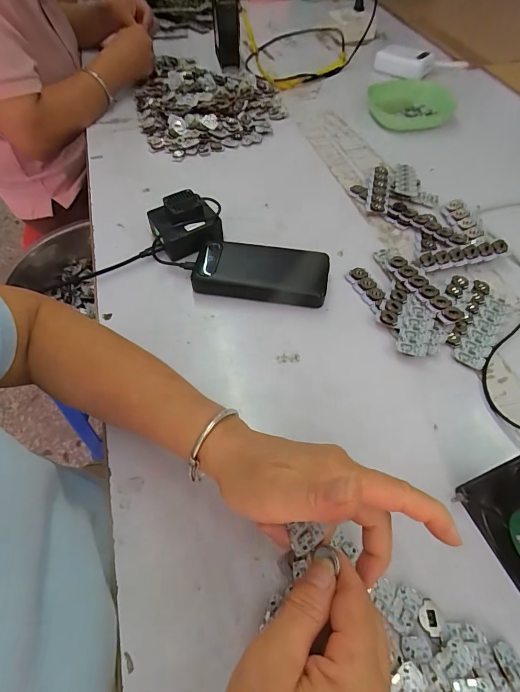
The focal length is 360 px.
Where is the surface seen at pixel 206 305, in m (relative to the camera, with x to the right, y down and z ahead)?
(-0.064, -0.048, 0.430)

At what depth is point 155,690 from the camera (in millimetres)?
242

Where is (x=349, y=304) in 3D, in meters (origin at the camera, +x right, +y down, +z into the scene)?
(0.104, -0.049, 0.429)

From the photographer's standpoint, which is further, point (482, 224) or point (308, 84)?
point (308, 84)

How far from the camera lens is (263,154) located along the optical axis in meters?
0.61

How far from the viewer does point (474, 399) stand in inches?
14.17

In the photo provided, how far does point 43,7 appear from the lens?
62.8cm

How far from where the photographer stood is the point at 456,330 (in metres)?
0.40

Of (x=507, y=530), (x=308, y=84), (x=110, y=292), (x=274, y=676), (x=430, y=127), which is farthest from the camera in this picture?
(x=308, y=84)

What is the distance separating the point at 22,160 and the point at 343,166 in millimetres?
627

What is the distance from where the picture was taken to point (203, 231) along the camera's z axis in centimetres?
44.8

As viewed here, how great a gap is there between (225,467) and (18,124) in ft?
2.24

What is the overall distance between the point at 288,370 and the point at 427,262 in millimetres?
227

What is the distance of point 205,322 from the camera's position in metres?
0.41

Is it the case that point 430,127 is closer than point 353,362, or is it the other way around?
point 353,362

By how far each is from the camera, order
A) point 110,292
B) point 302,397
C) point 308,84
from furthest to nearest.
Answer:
point 308,84 > point 110,292 > point 302,397

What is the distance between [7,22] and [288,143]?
44.6 centimetres

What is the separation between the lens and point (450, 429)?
0.34 m

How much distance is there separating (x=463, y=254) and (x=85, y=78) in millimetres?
661

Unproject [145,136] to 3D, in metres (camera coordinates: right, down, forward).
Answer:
(-0.196, -0.359, 0.622)

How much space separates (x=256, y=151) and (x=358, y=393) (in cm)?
45.9

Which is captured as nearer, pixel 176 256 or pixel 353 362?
pixel 353 362

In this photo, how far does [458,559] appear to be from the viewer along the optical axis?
28.7cm
